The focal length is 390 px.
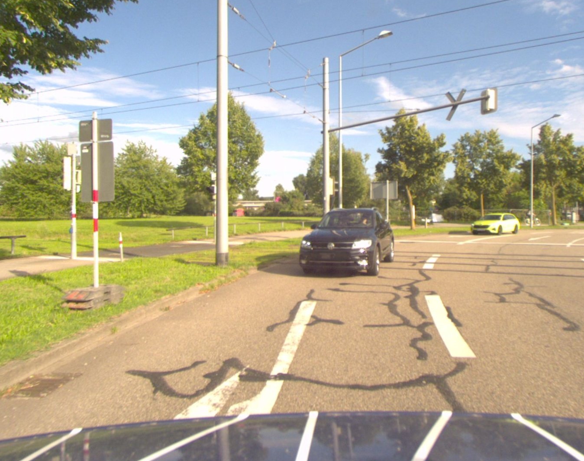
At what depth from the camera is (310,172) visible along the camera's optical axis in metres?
33.6

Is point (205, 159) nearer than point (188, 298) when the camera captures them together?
No

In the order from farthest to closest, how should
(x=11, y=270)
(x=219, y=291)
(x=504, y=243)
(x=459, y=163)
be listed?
(x=459, y=163) → (x=504, y=243) → (x=11, y=270) → (x=219, y=291)

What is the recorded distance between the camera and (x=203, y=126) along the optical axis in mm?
26098

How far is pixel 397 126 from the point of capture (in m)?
28.5

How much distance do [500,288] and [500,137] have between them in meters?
31.0

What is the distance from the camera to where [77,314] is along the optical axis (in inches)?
225

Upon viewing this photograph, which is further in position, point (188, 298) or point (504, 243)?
point (504, 243)

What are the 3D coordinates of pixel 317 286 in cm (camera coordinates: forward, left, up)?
(893, -63, -125)

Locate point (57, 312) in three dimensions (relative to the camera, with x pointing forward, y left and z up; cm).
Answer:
(658, 370, -129)

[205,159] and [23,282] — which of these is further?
[205,159]

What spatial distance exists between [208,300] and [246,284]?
1694 mm

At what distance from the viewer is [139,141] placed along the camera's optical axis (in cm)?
5023

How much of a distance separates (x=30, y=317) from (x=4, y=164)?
47.3m

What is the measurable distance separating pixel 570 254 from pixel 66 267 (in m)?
16.9

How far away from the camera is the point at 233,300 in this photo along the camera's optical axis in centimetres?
762

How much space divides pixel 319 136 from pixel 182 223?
2125cm

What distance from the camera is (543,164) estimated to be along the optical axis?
36.6 metres

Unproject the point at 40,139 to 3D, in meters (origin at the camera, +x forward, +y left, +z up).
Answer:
(48.43, 29.65, 10.88)

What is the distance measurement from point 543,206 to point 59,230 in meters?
56.3

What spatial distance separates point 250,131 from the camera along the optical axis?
26440 mm

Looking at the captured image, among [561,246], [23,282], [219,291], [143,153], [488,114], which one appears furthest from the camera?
[143,153]

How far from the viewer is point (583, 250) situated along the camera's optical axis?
14788 millimetres
